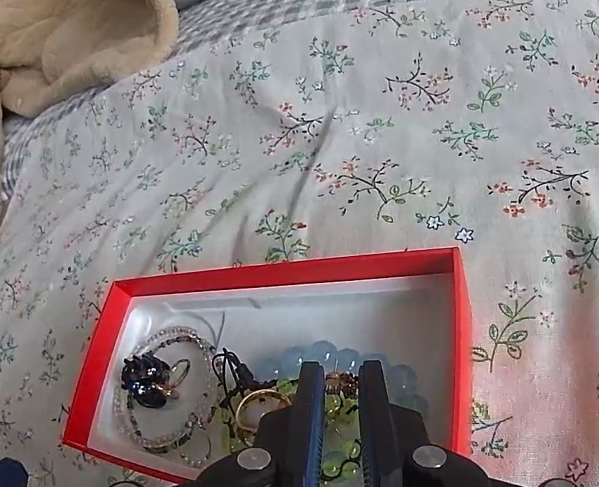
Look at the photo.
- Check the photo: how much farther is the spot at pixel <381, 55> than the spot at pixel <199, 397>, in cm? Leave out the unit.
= 15.6
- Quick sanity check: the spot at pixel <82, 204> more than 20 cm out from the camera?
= yes
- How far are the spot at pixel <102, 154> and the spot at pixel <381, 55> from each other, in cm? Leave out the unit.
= 36.8
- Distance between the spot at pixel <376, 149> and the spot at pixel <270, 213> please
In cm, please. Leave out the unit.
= 8.7
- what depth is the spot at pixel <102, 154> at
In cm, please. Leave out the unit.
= 50.3
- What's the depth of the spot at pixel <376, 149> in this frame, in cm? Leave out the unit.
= 29.1
